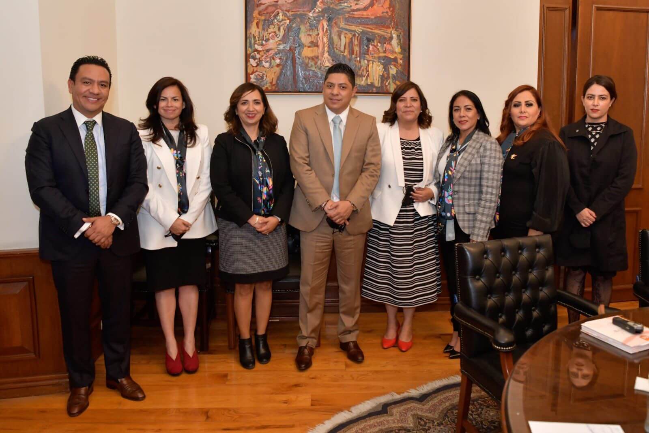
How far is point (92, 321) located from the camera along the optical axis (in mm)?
3047

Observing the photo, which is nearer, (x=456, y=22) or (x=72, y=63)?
(x=72, y=63)

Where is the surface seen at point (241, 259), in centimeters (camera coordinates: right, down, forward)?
(-47, 24, 289)

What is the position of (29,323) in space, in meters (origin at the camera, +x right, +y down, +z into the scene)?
(-1.55, 0.56, 2.68)

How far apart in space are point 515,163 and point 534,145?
0.14 metres

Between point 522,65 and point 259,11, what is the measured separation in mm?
2063

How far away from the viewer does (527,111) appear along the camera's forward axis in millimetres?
2930

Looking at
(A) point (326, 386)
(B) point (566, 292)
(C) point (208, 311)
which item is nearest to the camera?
(B) point (566, 292)

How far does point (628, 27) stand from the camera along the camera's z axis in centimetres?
397

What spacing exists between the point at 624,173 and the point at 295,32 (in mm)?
2402

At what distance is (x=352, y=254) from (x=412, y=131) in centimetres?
83

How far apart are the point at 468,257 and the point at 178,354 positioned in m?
1.81

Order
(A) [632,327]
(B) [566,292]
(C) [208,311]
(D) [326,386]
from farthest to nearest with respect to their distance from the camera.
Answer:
(C) [208,311] → (D) [326,386] → (B) [566,292] → (A) [632,327]

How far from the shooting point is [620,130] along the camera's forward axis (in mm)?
3168

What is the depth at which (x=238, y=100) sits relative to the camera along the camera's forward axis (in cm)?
282

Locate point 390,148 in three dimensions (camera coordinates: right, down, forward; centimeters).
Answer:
(40, -41, 306)

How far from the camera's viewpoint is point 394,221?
304 cm

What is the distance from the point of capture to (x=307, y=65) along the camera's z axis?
149 inches

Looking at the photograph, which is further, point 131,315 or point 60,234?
point 131,315

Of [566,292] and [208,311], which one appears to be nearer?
[566,292]

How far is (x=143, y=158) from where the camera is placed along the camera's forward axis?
2621mm

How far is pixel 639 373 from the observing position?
1.34 meters

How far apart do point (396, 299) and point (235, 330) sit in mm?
1084
